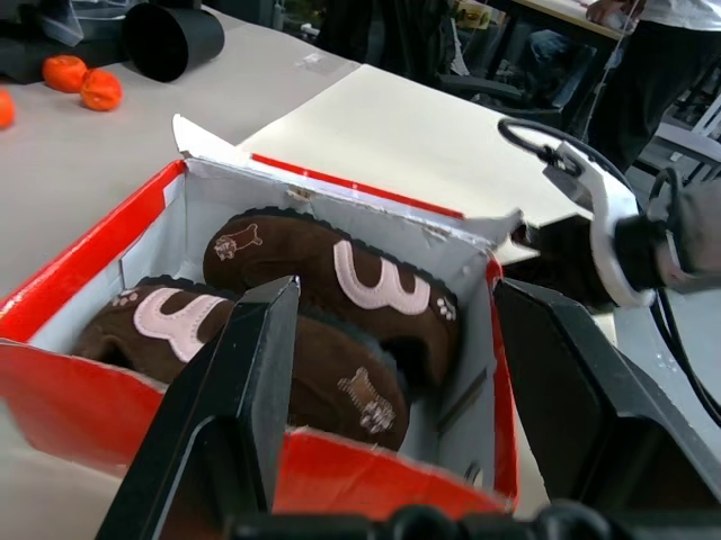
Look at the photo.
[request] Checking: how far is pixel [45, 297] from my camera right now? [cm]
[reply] 16.4 centimetres, roughly.
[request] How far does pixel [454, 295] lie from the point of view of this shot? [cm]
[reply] It's roughly 25.1 centimetres from the lens.
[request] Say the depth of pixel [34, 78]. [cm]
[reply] Looks like 40.4 centimetres.
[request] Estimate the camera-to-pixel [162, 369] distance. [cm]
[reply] I'd estimate 16.5 centimetres.
